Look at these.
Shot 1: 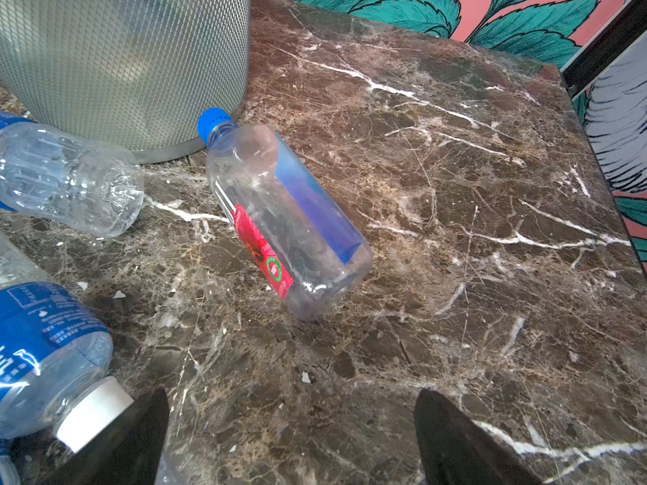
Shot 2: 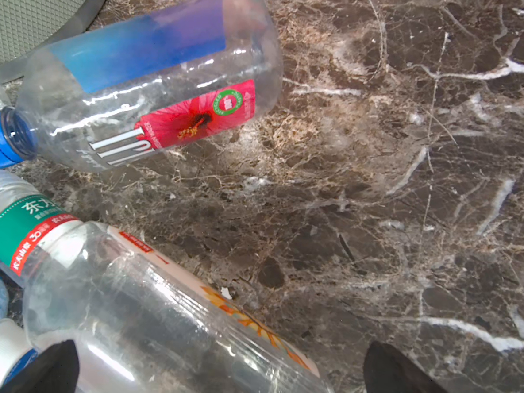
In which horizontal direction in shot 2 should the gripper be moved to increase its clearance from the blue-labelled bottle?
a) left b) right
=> b
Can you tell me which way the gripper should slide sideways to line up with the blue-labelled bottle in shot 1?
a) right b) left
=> b
